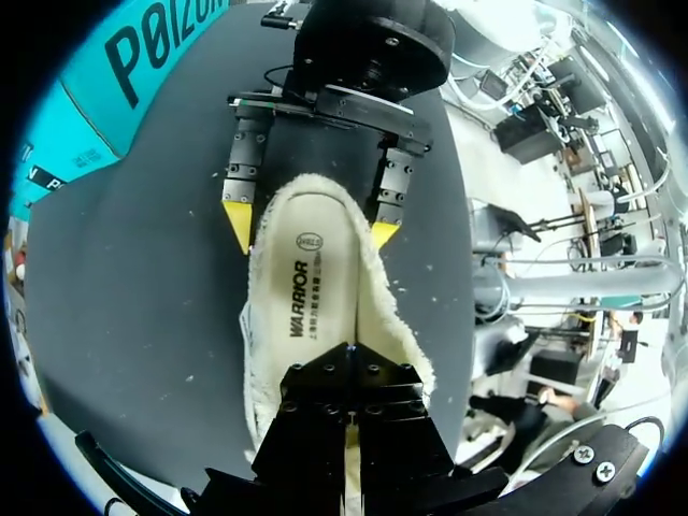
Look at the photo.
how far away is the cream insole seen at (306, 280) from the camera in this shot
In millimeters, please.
148
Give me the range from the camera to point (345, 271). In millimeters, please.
155
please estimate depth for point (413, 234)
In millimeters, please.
218
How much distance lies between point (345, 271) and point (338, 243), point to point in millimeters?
20
